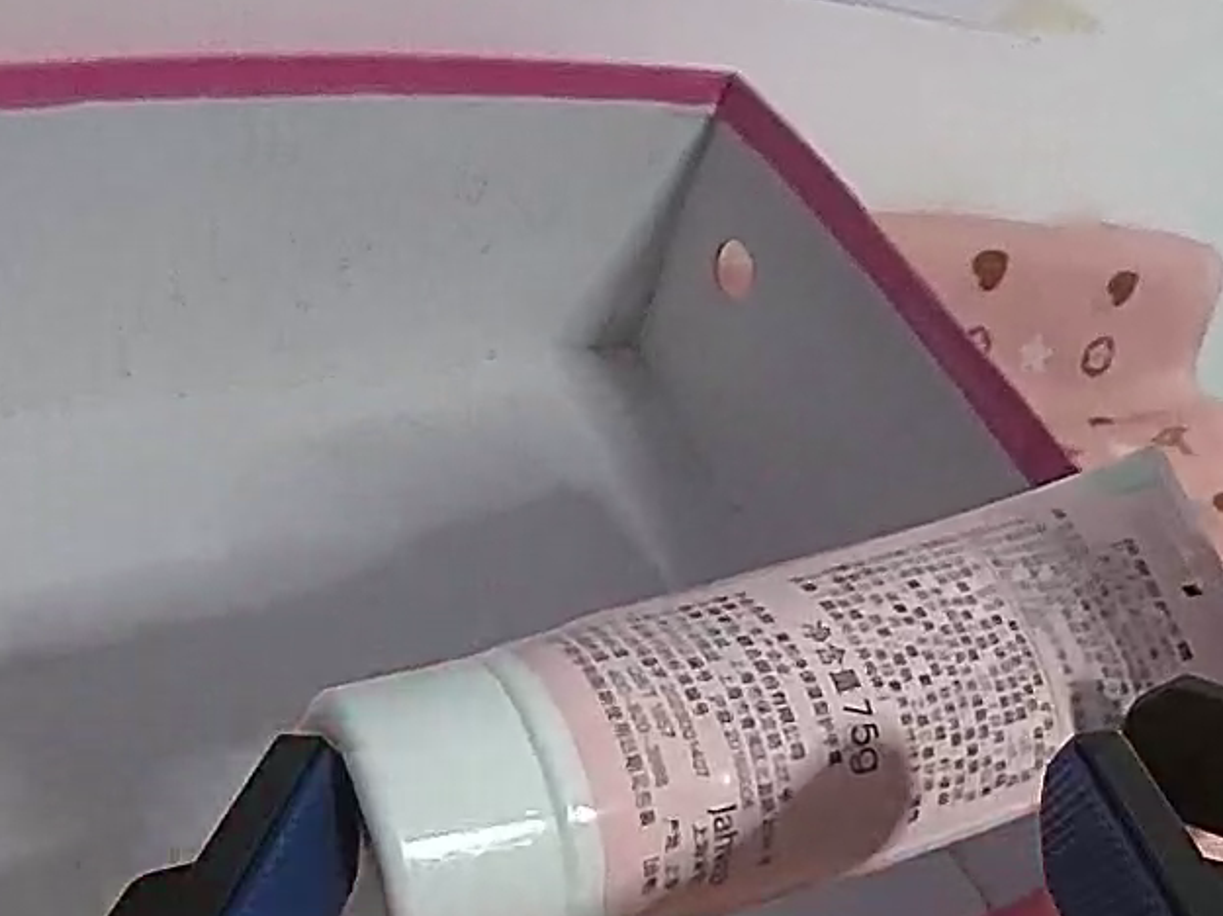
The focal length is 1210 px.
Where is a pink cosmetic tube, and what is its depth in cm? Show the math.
Position in the image: (799, 707)
Opposite edges: (753, 571), (842, 878)
Size in pixels = sqrt((842 - 753)**2 + (878 - 571)**2) = 320 px
Actual size ~ 3.7 cm
Depth = focal length * actual size / size in pixels = 1210 * 3.7 / 320 = 14.0 cm
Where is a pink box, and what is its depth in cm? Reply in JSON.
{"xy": [192, 81], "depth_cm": 26.0}
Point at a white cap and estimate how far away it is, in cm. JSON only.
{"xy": [466, 824], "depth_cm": 10.7}
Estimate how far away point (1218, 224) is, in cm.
54.8
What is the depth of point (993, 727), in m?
0.142
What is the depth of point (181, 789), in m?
0.241
